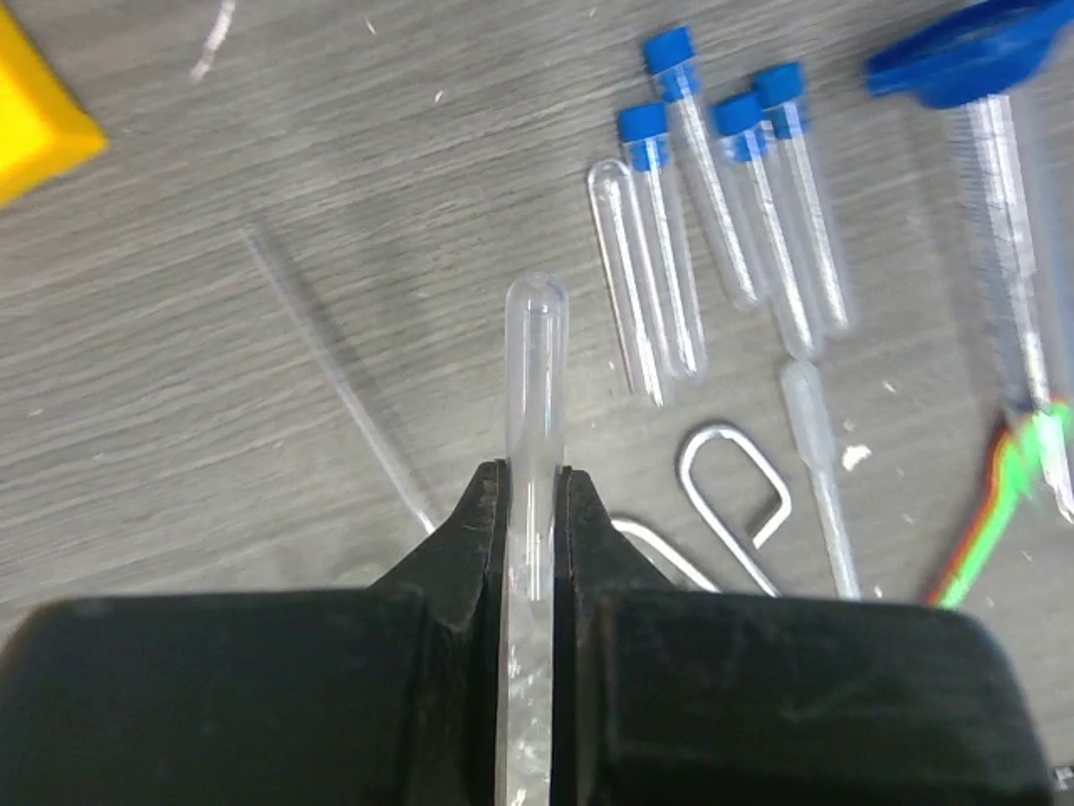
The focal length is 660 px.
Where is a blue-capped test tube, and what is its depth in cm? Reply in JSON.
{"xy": [668, 51], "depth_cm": 17.7}
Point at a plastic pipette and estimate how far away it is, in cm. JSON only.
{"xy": [802, 390], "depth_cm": 22.4}
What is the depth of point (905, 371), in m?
0.227
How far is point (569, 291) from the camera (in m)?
0.208
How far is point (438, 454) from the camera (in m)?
0.223
